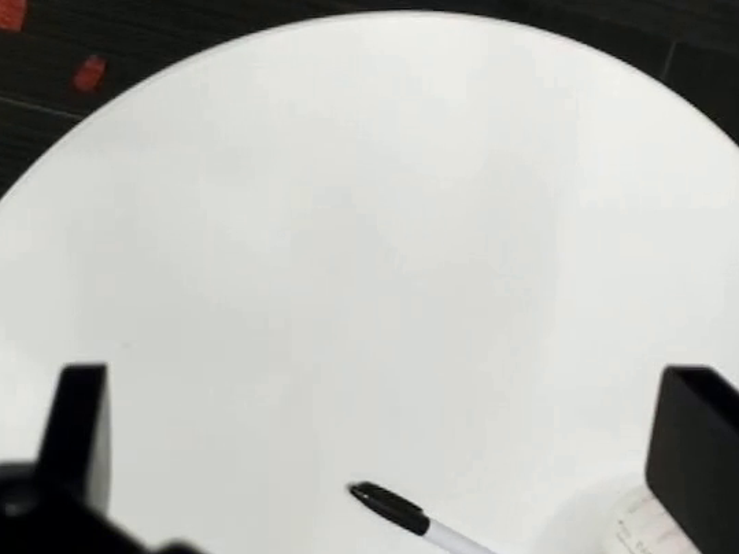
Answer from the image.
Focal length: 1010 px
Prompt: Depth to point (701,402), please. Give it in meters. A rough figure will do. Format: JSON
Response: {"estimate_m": 0.15}

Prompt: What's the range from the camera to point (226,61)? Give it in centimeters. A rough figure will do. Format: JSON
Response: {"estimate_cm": 54}

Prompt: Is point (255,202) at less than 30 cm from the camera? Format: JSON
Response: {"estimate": false}

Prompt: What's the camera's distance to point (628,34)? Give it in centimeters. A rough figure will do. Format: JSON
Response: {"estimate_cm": 137}

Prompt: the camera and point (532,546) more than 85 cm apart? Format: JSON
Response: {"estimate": false}

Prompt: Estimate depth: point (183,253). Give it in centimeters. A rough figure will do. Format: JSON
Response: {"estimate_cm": 56}

